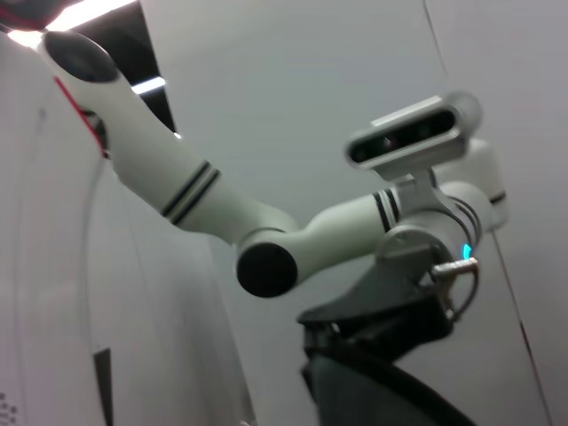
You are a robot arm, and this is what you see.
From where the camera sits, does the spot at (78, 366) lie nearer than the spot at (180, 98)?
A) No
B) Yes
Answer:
B
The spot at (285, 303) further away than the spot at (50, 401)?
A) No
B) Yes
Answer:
B
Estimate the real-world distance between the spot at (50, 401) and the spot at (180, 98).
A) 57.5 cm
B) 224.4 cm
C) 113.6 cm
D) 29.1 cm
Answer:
A
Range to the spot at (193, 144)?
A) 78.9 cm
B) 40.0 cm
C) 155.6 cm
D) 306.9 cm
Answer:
A
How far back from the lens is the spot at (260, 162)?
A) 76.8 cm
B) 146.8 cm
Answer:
A
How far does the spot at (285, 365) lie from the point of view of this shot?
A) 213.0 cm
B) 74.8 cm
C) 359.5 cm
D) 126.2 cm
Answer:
B
